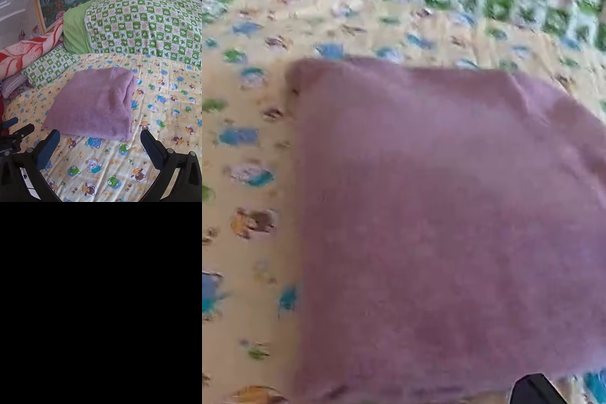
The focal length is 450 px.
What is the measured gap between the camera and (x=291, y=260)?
0.825ft

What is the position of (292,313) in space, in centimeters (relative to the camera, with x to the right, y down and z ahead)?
(-5.6, 5.7, 22.0)

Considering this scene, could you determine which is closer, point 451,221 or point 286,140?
point 451,221

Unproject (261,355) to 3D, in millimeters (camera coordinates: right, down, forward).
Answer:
(-66, 72, 195)

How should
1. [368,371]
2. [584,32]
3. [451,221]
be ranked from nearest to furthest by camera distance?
[368,371] → [451,221] → [584,32]

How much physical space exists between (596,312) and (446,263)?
0.266 ft

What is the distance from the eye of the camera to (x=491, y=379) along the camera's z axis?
0.593ft

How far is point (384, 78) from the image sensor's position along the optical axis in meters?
0.341

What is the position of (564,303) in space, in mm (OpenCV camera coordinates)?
(78, 46, 202)

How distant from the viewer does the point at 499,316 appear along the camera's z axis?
191mm

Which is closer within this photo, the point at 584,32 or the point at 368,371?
the point at 368,371

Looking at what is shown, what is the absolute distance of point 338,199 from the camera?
0.214 m

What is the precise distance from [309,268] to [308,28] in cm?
38.0

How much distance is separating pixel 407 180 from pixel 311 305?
79mm

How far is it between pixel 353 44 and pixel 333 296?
13.98 inches

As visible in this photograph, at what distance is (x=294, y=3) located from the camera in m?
0.526

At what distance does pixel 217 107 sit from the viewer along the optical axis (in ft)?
1.257

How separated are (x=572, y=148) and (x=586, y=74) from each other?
257 mm

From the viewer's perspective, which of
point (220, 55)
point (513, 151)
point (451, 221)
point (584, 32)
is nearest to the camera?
point (451, 221)

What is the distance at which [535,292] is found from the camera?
0.662ft

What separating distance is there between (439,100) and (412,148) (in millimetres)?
94

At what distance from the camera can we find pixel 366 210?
209 millimetres

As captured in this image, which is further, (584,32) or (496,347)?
(584,32)
